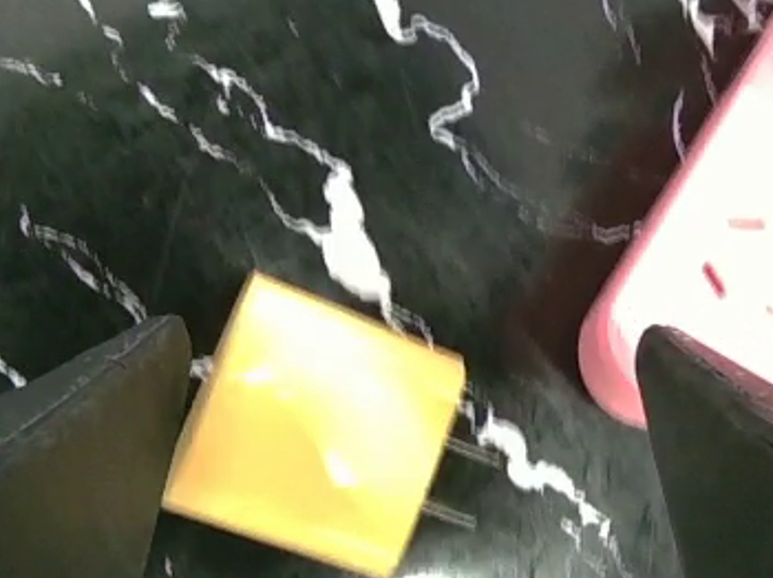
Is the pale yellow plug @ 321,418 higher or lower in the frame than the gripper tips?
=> The pale yellow plug @ 321,418 is lower in the frame.
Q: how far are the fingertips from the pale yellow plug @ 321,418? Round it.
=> The gap is 2 cm.
